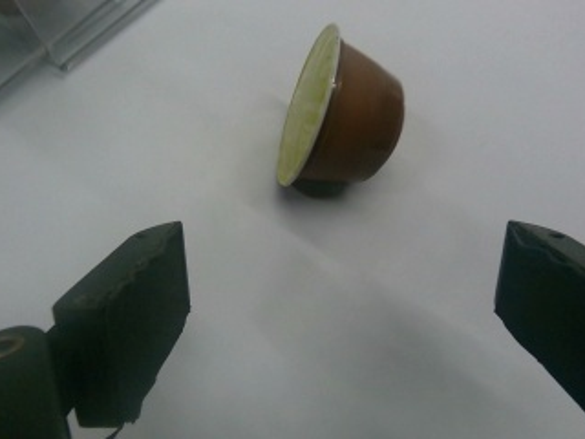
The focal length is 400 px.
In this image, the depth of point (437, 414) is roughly 11.9 centimeters.
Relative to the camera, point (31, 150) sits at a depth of 15.4 centimeters.
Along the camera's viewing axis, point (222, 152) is 15.6 centimeters out.
